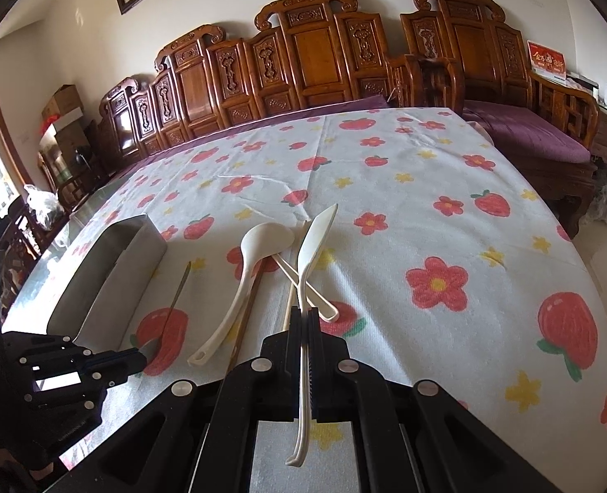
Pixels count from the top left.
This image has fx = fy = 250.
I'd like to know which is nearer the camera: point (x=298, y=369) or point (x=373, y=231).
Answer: Point (x=298, y=369).
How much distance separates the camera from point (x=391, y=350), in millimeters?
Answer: 159 millimeters.
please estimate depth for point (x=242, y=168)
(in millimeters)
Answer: 444 millimeters.
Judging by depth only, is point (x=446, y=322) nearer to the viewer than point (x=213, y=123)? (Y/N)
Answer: Y.
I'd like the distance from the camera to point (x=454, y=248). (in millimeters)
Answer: 206 millimeters.
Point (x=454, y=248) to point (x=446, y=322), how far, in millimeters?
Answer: 79 millimeters.
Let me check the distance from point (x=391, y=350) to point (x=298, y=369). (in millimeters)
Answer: 106 millimeters.
